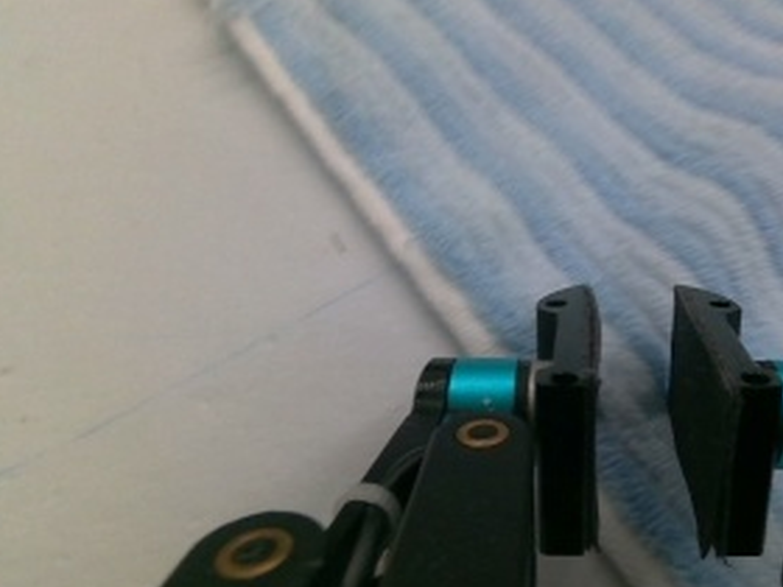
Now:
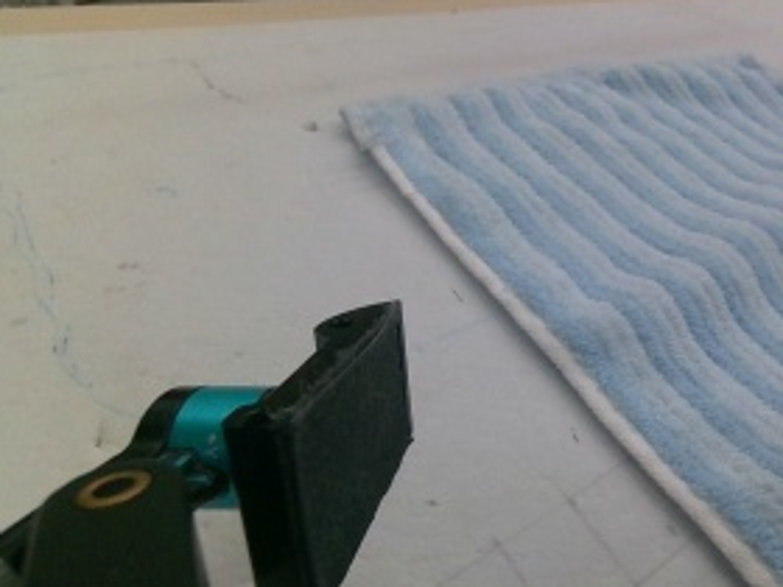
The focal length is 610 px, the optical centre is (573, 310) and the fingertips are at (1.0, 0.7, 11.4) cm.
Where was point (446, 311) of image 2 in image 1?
[318, 271]
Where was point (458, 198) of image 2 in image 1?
[351, 91]
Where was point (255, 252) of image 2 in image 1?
[53, 202]
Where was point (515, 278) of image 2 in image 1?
[425, 221]
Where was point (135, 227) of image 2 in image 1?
out of view
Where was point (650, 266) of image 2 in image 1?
[633, 182]
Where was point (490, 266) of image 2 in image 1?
[391, 204]
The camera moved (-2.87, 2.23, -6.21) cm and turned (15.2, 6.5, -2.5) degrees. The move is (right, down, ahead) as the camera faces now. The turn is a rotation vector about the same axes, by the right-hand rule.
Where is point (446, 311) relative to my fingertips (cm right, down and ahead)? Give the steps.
Same point in image 1: (318, 271)
Lens distortion: small
Without the rotation = (318, 271) rotated by (-15.2, -6.5, 2.5) degrees = (225, 423)
Disparity in x = 225 - 446 = -221 px
Pixels from centre = 225 - 573 = -348 px
Depth = (focal length * move right - pixels from centre * move ahead) / disparity = (610 * (-2.87) - (-348) * (-6.21)) / (-221) = (-1750.7 - 2161.08) / (-221) = -3911.78 / (-221) = 17.7 cm
Right of the camera = (x - centre x) * depth / focal length = (446 - 573) * 17.7 / 610 = -3.7 cm
Down from the camera = (y - centre y) * depth / focal length = (311 - 310) * 17.7 / 610 = 0.0 cm
From the fingertips = (right, down, depth) - fingertips = (-3.7, 0.0, 17.7) - (1.0, 0.7, 11.4) = (-4.7, -0.7, 6.3) cm
If I closed now, would that point be between the fingertips? no
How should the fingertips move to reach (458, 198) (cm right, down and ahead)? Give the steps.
Same point in image 1: (351, 91)
Lens distortion: small
Without the rotation = (351, 91) rotated by (-15.2, -6.5, 2.5) degrees = (291, 245)
Disparity in x = 291 - 458 = -167 px
Pixels from centre = 291 - 573 = -282 px
Depth = (focal length * move right - pixels from centre * move ahead) / disparity = (610 * (-2.87) - (-282) * (-6.21)) / (-167) = (-1750.7 - 1751.22) / (-167) = -3501.92 / (-167) = 21.0 cm
Right of the camera = (x - centre x) * depth / focal length = (458 - 573) * 21.0 / 610 = -4.0 cm
Down from the camera = (y - centre y) * depth / focal length = (198 - 310) * 21.0 / 610 = -3.9 cm
From the fingertips = (right, down, depth) - fingertips = (-4.0, -3.9, 21.0) - (1.0, 0.7, 11.4) = (-5.0, -4.6, 9.6) cm
If I closed now, would that point be between the fingertips? no
